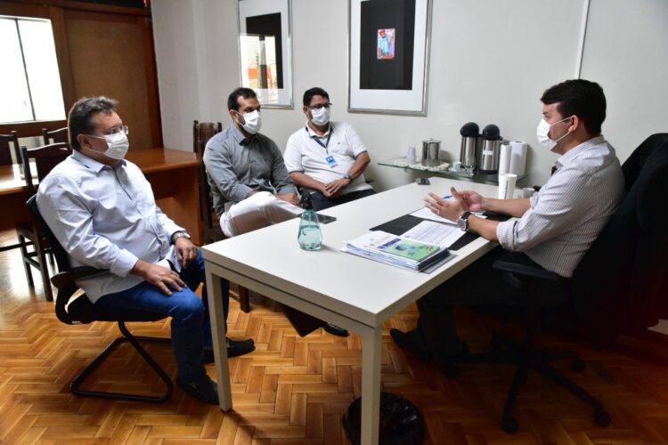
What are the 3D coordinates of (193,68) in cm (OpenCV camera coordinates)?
(-139, -152, 452)

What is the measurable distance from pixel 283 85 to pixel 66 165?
2394mm

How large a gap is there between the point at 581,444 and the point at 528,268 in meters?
0.77

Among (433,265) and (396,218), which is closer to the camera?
(433,265)

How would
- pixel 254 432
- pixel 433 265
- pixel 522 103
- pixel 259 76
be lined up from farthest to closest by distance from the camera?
1. pixel 259 76
2. pixel 522 103
3. pixel 254 432
4. pixel 433 265

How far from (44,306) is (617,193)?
3080 mm

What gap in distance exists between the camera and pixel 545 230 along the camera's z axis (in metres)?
1.59

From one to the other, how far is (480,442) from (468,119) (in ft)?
6.41

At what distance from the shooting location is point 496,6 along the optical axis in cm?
268

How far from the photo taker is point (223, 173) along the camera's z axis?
106 inches

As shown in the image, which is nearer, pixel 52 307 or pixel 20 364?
pixel 20 364

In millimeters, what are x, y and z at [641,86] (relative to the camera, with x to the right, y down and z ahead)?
(1559, -688, 2309)

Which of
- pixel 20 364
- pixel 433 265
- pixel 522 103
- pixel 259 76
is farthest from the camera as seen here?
pixel 259 76

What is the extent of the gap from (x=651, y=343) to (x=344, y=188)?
6.45ft

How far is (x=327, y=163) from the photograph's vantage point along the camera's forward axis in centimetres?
322

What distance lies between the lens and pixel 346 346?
2.38 meters

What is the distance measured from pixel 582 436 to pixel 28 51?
543 centimetres

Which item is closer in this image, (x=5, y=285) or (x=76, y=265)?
(x=76, y=265)

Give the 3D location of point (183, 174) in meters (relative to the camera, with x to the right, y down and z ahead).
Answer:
(-1.19, -0.38, 3.61)

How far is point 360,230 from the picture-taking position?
184 centimetres

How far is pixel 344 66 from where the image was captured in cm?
347

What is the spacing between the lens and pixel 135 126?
5156 mm

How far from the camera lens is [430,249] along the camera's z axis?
1.55 metres
